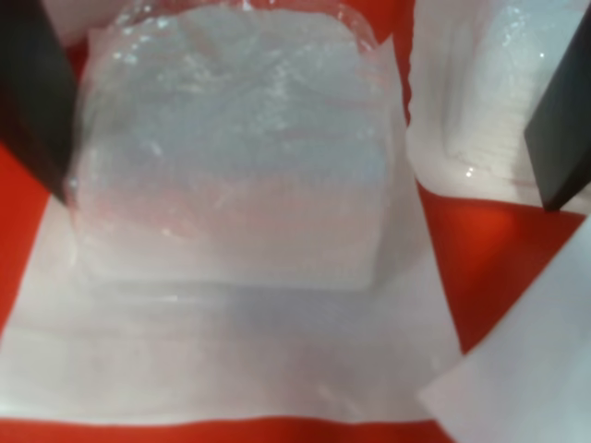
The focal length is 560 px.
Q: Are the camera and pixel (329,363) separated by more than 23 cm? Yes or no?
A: no
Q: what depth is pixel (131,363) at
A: 9.4 cm
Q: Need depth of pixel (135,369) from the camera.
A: 9.3 cm
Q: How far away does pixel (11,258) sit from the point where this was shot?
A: 10.3 cm
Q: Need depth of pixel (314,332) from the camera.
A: 9.9 cm
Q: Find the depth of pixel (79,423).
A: 8.8 cm
